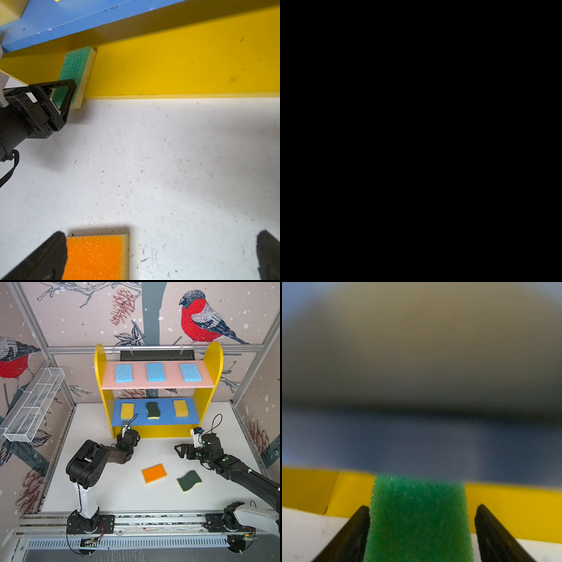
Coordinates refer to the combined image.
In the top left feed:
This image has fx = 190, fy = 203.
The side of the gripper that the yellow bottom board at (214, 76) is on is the right.
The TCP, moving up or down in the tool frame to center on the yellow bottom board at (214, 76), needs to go four centimetres up.
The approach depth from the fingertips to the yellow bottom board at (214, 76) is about eighteen centimetres.
